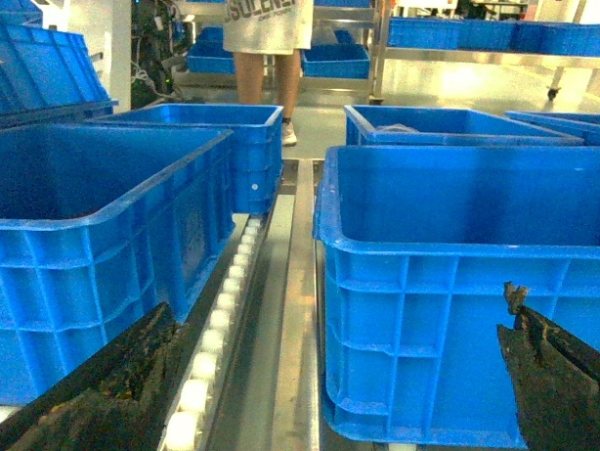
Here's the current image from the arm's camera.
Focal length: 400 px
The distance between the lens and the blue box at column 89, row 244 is 9.8 inches.
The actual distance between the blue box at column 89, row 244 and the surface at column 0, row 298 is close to 2.9 inches.
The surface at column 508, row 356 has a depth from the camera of 3.8 inches.
